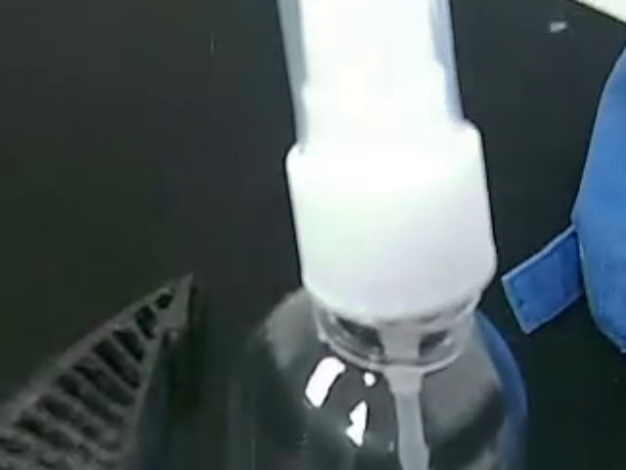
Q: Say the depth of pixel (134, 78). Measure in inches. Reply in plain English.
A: From the viewpoint of this photo, pixel (134, 78) is 12.0 in away.
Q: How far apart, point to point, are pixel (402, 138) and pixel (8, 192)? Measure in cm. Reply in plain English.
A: From pixel (402, 138) to pixel (8, 192) it is 18.9 cm.
